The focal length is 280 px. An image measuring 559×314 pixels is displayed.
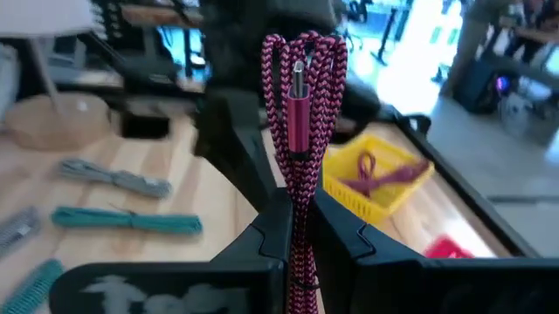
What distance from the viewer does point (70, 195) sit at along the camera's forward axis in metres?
0.35

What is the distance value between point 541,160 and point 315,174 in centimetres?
304.5

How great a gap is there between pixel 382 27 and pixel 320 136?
4.46 meters

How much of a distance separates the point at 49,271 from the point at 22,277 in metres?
0.03

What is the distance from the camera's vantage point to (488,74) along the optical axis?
272.8 cm

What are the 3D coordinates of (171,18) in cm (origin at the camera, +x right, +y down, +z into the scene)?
(-54.9, -71.0, 146.3)

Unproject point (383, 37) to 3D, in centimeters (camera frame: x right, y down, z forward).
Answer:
(148.1, -166.0, 397.8)

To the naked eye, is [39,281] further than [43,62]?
No

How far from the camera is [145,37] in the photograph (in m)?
1.45

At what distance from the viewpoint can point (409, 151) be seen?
0.54 metres

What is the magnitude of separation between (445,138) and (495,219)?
2.35 meters

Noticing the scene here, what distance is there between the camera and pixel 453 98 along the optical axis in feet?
10.50

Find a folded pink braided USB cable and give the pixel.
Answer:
(301, 87)

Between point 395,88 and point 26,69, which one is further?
point 395,88

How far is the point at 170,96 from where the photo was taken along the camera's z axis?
171 mm

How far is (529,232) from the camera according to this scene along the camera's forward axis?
5.230 feet

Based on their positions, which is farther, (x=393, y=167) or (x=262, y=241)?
(x=393, y=167)

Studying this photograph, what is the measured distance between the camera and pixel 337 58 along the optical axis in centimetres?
9.4
